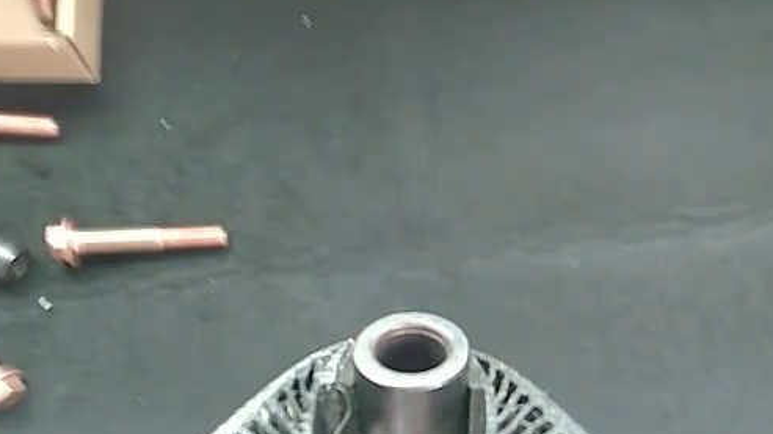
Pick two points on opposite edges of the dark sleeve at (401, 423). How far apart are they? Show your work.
Real size ~ 2.1 cm
Opposite edges: (354, 421), (469, 426)
Size in pixels = sqrt((469 - 354)**2 + (426 - 421)**2) = 115 px
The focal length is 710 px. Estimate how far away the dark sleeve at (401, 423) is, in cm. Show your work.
Depth = focal length * real size / size in pixels = 710 * 2.1 / 115 = 13.0 cm
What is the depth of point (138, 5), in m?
0.364
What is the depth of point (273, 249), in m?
0.342
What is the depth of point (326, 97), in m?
0.365
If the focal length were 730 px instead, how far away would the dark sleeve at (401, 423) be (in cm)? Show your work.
Depth = focal length * real size / size in pixels = 730 * 2.1 / 115 = 13.3 cm
